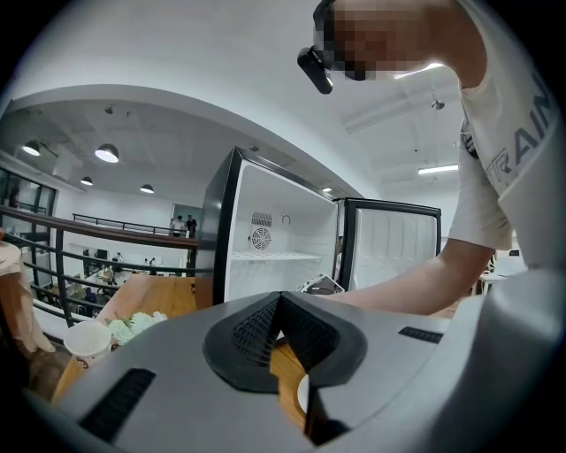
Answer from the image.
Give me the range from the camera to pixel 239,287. ~45.1 cm
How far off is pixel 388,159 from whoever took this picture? ~286.3 cm
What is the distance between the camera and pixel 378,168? ~335.2 cm
